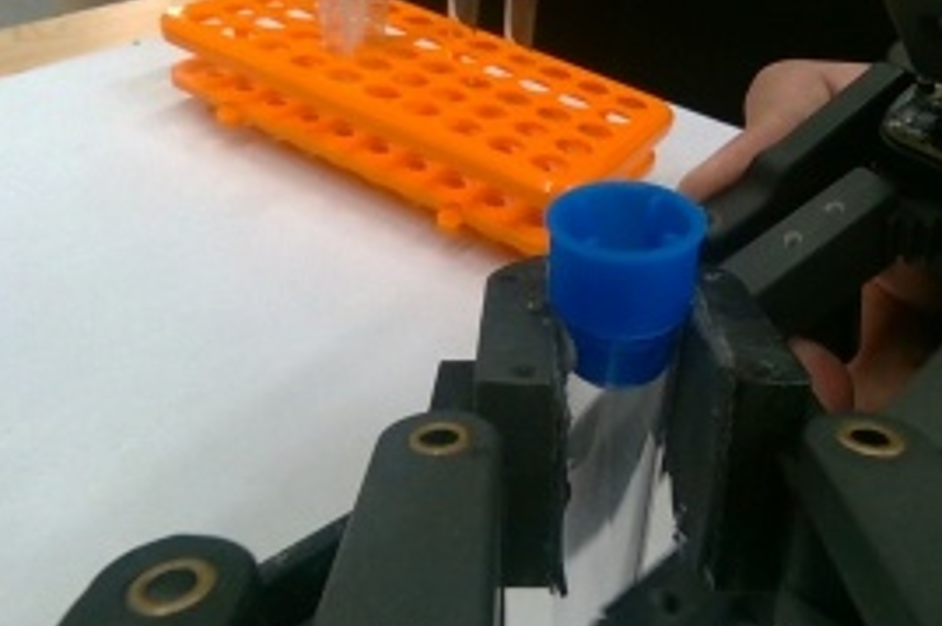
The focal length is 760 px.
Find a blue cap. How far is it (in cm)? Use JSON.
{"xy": [625, 225], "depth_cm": 9.8}
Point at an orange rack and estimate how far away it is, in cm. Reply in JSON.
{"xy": [463, 120], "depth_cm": 34.2}
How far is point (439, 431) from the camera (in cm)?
7.5
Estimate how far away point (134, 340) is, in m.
0.27
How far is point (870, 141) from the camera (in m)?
0.15
